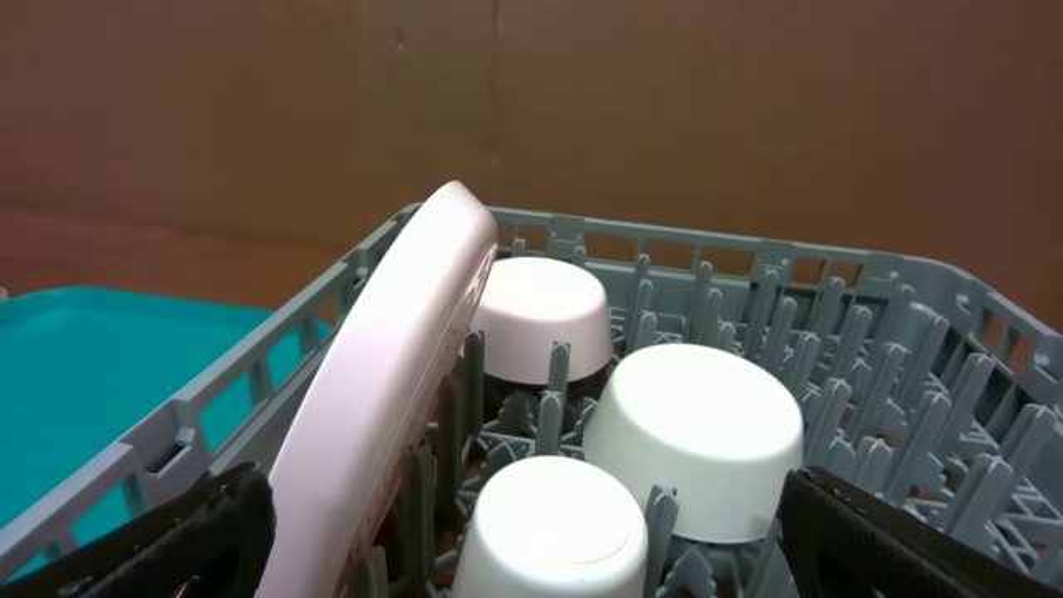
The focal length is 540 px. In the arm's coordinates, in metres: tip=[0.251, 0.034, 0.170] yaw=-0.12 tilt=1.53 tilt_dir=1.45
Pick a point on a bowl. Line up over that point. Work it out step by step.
Bowl: pixel (555, 545)
Where the gripper would land: below the picture
Offset right in the picture ~ 0.013 m
Offset up in the picture ~ 0.041 m
Picture right, in the arm's axes = (cos(yaw), sin(yaw)) = (cos(-0.12), sin(-0.12)) = (0.993, -0.120)
Picture up, in the arm's axes = (-sin(yaw), cos(yaw)) = (0.120, 0.993)
Move = offset right * picture right + offset up * picture up = 0.013 * (0.993, -0.120) + 0.041 * (0.120, 0.993) = (0.018, 0.039) m
New position = tip + move = (0.251, 0.034) + (0.018, 0.039) = (0.269, 0.073) m
Distance to move = sqrt(0.018**2 + 0.039**2) = 0.043 m
Lined up before the move (within 0.02 m)? 0.043 >= 0.02, so no
